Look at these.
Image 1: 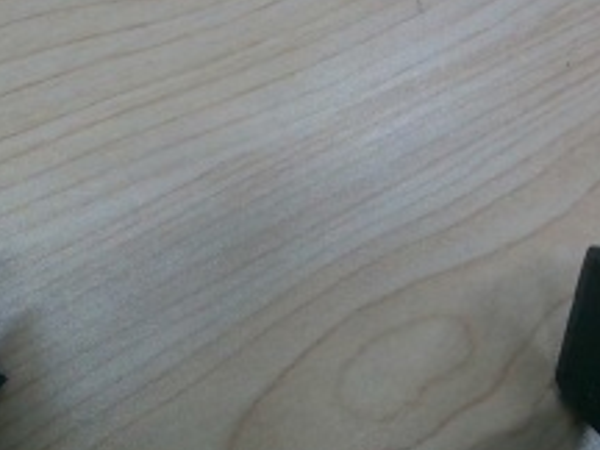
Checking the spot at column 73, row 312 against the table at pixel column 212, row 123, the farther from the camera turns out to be the table at pixel column 212, row 123.
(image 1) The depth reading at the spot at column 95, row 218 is four inches.
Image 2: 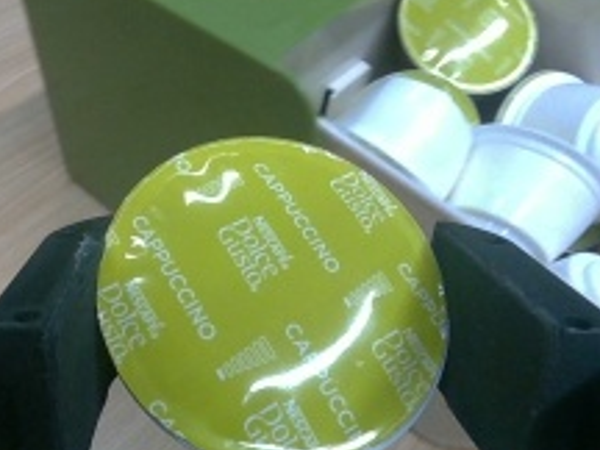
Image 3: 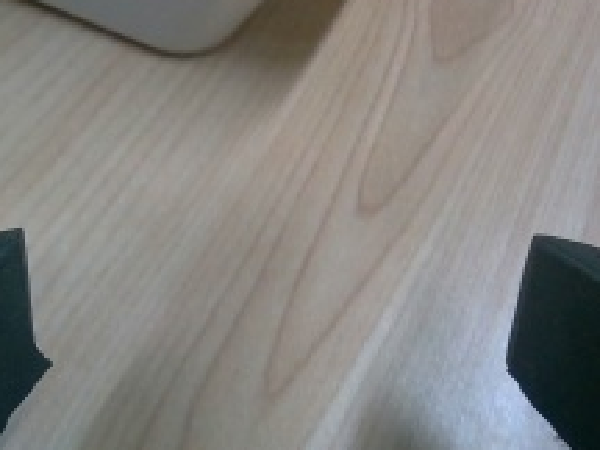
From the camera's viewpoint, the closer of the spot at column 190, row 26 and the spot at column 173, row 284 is the spot at column 173, row 284.
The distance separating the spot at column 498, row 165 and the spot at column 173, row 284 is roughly three inches.
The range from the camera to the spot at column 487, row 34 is seven inches.
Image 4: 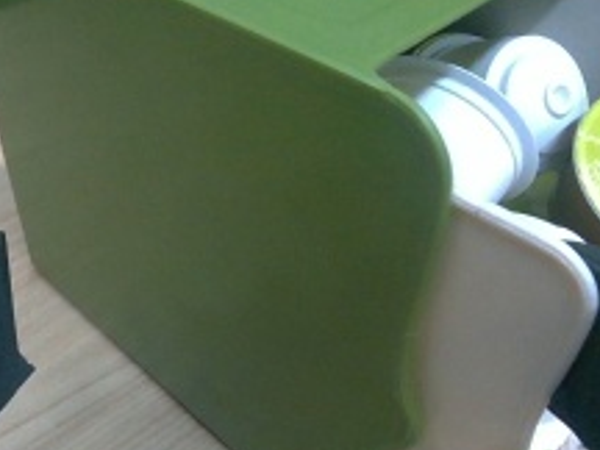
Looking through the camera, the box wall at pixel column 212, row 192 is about five inches away.
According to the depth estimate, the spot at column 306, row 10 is four inches from the camera.
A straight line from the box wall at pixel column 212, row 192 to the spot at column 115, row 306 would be three inches long.
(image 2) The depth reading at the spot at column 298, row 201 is three inches.
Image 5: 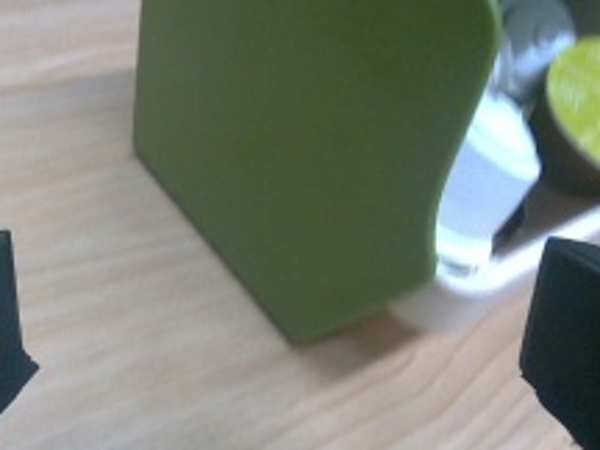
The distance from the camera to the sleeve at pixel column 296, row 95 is seven inches.
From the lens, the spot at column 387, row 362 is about eight inches away.
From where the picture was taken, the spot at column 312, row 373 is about eight inches away.
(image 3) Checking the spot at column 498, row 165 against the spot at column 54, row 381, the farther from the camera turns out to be the spot at column 498, row 165.
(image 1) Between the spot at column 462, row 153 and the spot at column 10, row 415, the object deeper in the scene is the spot at column 462, row 153.
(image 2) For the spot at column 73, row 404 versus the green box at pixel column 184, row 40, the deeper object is the green box at pixel column 184, row 40.
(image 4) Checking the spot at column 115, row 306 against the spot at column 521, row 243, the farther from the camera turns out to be the spot at column 115, row 306.
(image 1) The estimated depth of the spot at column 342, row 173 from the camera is five inches.
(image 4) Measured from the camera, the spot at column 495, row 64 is seven inches away.
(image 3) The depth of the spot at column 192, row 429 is four inches.
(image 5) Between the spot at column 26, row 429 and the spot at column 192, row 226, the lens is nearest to the spot at column 26, row 429.
